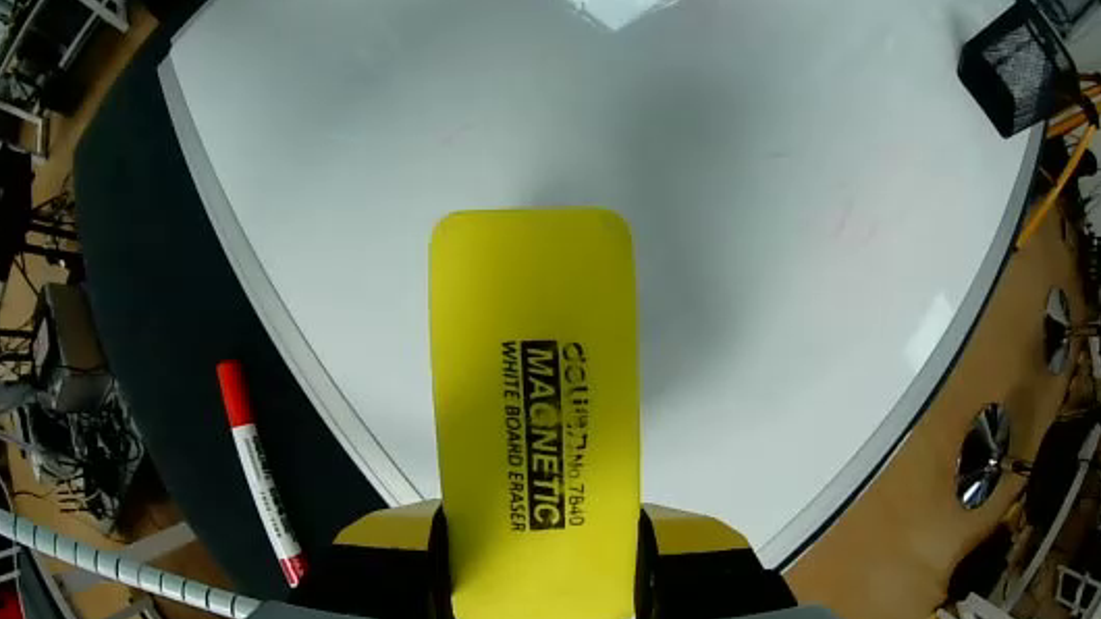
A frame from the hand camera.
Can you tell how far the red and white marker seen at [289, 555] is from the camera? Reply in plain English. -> Estimated at 0.191 metres.
